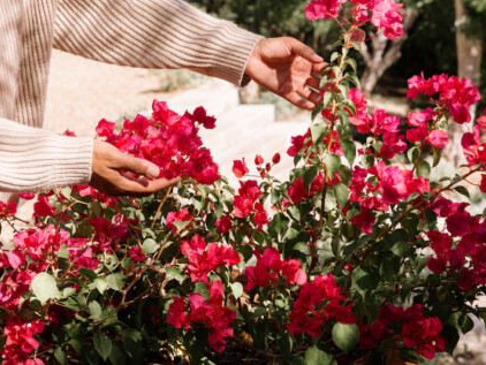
What is the distance between the camera and the flower cluster located at <166, 142>? -> That's 1.89 metres.
What's the camera depth reading for the sweater cuff located at <230, 55>? -> 1.97 metres.
How much distance separates the camera from the point at <88, 35>? -> About 2.04 metres from the camera.
distance from camera to the point at <103, 221>? -> About 1.92 metres from the camera.
What's the camera's distance to the point at <449, 301>? -> Approximately 1.88 metres.
Depth estimate for the point at <67, 1>, please. -> 2.02 metres from the camera.
